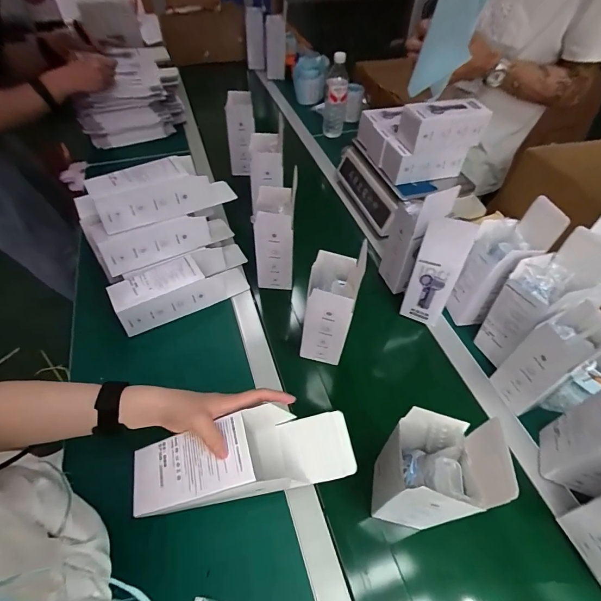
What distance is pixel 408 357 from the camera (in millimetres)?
898

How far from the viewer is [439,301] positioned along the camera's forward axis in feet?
2.10

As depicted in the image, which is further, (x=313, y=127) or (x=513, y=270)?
(x=313, y=127)

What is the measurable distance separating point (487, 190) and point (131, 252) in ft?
3.07

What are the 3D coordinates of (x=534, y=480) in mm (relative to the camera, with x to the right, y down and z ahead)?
(351, 269, 523)

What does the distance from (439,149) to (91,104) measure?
93.1cm

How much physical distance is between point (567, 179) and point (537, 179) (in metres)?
0.07

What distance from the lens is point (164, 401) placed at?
0.38 metres

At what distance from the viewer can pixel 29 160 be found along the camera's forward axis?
117.2 cm

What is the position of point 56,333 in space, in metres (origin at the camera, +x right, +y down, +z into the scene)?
(-1.300, 0.178, 1.861)

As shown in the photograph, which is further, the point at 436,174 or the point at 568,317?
the point at 436,174

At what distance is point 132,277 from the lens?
0.64 meters

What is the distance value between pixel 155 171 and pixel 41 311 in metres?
1.67

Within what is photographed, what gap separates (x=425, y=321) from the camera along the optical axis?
2.222ft

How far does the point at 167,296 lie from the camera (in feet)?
2.08

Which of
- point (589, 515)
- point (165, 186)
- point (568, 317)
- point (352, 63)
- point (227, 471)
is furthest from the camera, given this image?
point (352, 63)

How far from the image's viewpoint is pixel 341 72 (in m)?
0.99

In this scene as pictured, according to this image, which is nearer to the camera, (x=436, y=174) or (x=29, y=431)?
(x=29, y=431)

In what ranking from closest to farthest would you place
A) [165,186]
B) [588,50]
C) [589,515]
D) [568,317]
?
[589,515] < [568,317] < [165,186] < [588,50]

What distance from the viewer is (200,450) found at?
15.29 inches

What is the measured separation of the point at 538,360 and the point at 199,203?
0.60 metres

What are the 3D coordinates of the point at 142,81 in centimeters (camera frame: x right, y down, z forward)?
(-45.2, -62.5, 99.7)

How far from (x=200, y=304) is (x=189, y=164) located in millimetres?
260
